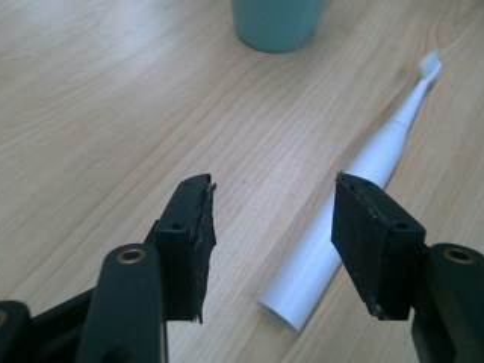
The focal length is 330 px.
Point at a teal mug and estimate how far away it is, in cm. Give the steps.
Position in the image: (276, 23)
Endpoints: (235, 26), (315, 26)
Apparent size = 315 - 235 = 80 px
Actual size ≈ 6.6 cm
Distance = focal length * actual size / apparent size = 330 * 6.6 / 80 = 27.2 cm
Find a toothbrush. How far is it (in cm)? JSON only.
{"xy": [294, 292], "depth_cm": 16.7}
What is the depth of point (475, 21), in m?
0.296
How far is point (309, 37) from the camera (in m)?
0.288
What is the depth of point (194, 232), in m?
0.076
